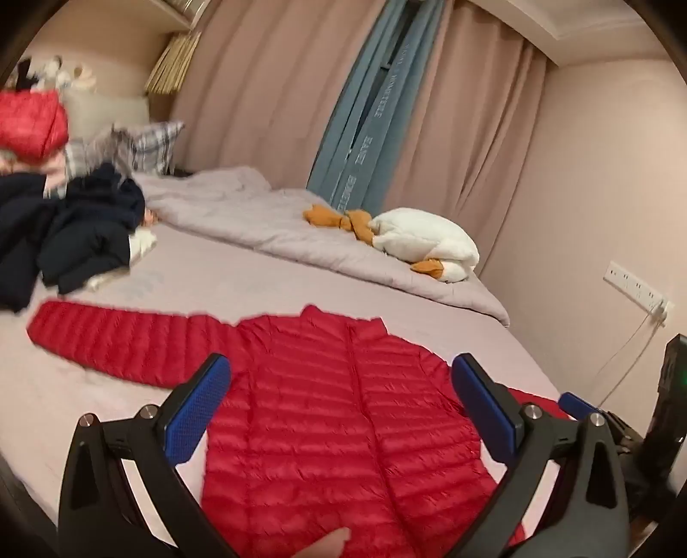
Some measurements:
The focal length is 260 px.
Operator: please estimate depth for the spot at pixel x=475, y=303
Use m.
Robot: 0.816 m
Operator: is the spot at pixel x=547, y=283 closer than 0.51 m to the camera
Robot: no
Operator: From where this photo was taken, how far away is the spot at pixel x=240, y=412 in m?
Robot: 0.285 m
